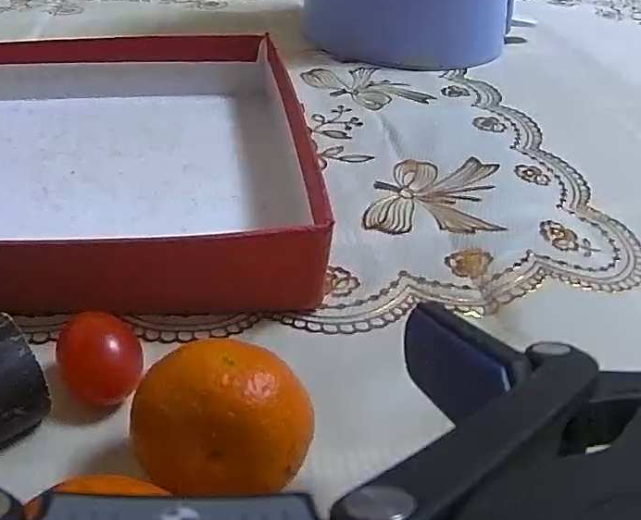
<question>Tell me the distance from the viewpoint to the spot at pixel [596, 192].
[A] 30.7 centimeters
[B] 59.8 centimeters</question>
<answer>A</answer>
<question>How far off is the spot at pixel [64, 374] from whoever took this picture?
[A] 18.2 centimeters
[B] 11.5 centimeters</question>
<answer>A</answer>
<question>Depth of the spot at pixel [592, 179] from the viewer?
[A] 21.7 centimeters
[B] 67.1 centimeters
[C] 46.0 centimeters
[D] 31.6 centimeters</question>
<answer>D</answer>
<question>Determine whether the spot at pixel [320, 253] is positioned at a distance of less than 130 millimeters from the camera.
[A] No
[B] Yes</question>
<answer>A</answer>
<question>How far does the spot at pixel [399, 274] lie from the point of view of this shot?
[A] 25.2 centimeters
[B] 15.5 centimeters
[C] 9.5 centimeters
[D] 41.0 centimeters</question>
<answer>A</answer>
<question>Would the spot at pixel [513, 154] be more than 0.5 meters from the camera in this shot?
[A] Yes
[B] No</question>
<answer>B</answer>
